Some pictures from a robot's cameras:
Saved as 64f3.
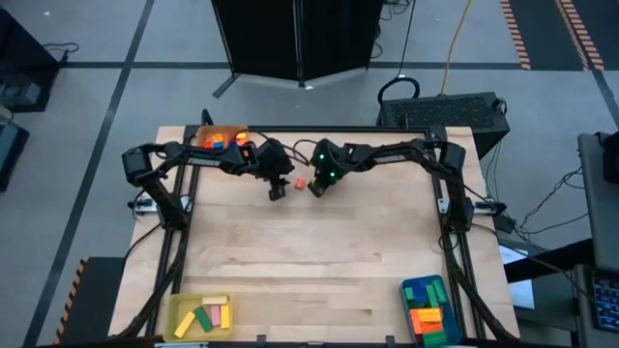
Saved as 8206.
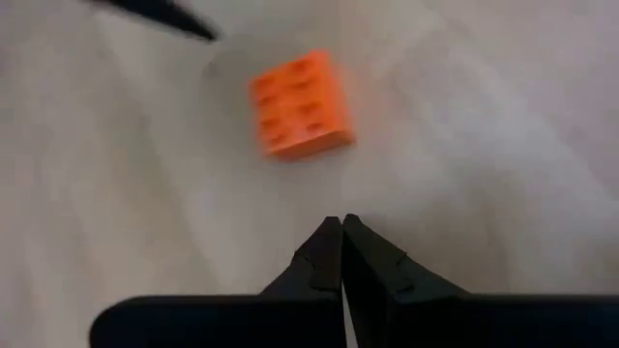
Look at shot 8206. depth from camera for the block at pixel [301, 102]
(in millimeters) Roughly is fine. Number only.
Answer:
115
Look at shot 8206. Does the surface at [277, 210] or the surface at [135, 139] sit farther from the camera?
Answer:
surface at [135, 139]
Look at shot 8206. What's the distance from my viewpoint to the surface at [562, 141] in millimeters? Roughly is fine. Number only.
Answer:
94
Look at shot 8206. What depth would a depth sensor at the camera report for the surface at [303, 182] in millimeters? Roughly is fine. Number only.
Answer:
129
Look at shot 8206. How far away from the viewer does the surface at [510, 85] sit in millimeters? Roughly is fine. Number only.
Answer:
101
